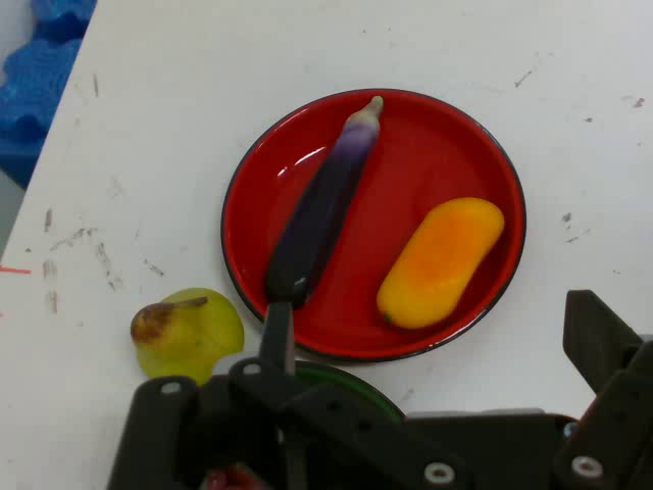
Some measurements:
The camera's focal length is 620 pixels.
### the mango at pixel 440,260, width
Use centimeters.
5.3 centimeters

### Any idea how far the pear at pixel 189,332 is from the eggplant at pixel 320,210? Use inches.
5.5 inches

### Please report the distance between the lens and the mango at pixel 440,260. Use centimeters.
44.2 centimeters

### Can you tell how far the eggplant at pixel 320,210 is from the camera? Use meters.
0.484 meters

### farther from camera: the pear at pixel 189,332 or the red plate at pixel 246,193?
The red plate

